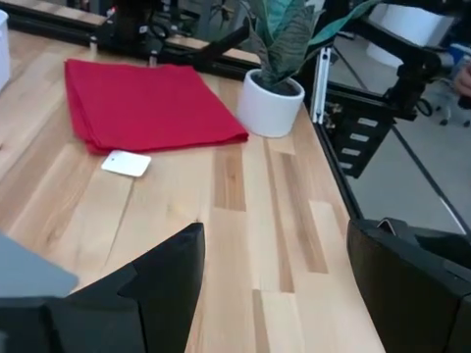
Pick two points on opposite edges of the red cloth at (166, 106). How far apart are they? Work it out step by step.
Actual span: about 22.7 cm
Endpoints: (69, 106), (224, 106)
Span in pixels = 224 - 69 = 155 px
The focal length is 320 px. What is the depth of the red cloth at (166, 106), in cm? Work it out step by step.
Distance from the camera = focal length * actual span / span in pixels = 320 * 22.7 / 155 = 46.9 cm
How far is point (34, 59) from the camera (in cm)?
50.7
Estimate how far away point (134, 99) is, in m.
0.48
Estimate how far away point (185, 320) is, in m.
0.09
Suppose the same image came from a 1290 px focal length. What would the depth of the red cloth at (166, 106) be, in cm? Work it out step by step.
Distance from the camera = focal length * actual span / span in pixels = 1290 * 22.7 / 155 = 188.9 cm
